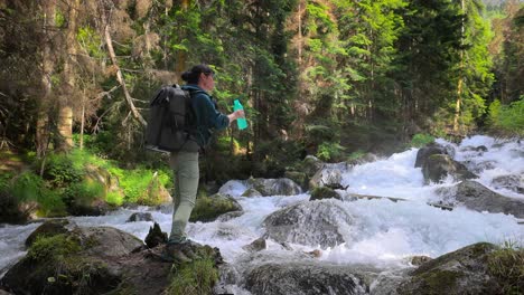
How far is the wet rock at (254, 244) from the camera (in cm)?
671.7
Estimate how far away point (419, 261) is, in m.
5.98
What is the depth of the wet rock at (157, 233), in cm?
517.2
